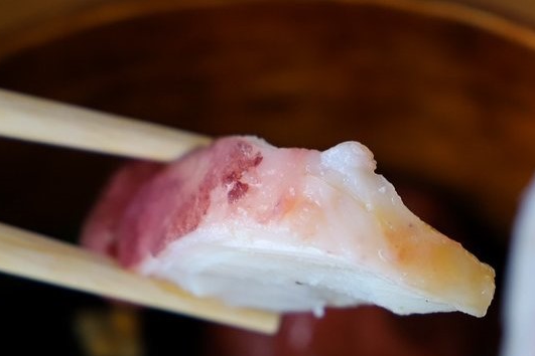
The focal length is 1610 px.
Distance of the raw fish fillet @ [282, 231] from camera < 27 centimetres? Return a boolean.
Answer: True
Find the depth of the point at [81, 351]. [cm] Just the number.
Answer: 24
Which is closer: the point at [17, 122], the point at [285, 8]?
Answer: point at [17, 122]
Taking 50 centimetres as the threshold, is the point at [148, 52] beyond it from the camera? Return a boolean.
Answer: False
